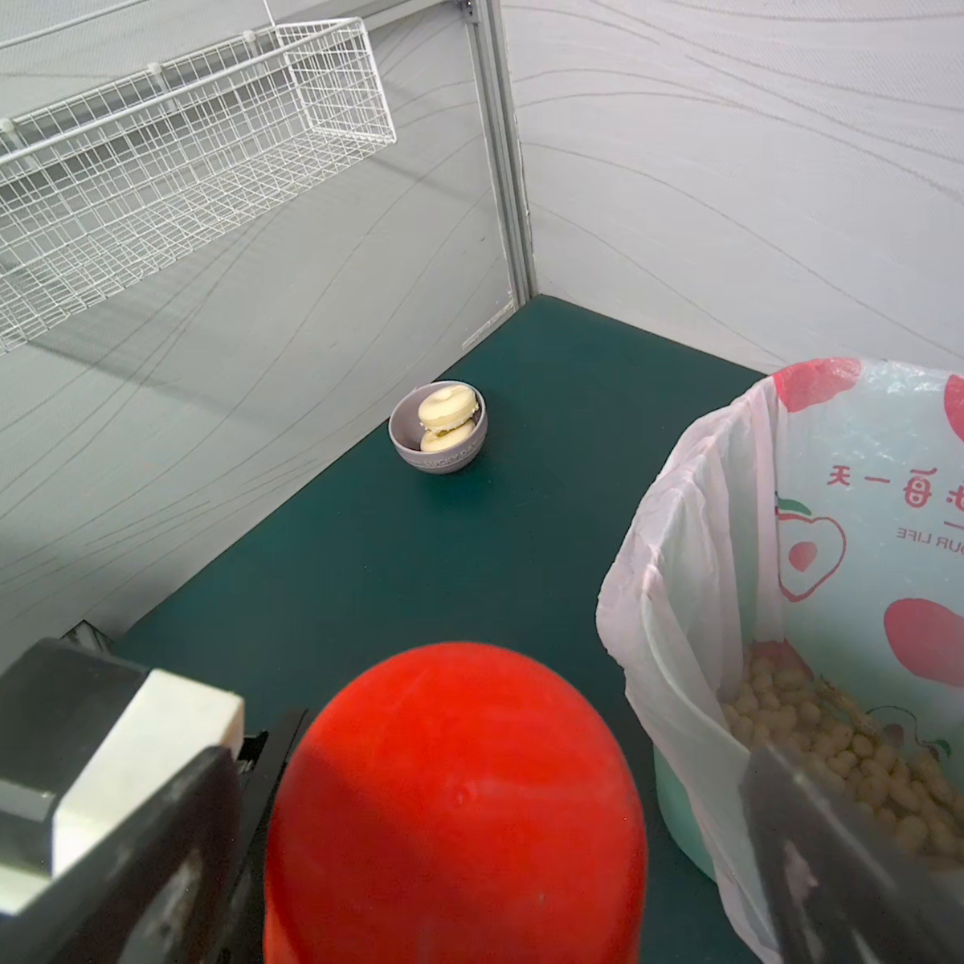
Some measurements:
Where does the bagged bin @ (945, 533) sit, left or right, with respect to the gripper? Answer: right
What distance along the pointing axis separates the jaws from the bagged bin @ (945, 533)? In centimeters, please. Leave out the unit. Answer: 18.1
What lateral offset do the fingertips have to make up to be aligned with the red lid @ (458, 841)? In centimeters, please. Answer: 0.5 to the left
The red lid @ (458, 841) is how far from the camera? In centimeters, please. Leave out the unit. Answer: 8.7
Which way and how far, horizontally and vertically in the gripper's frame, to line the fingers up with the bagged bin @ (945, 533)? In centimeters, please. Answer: 24.1 to the right, then 6.8 down
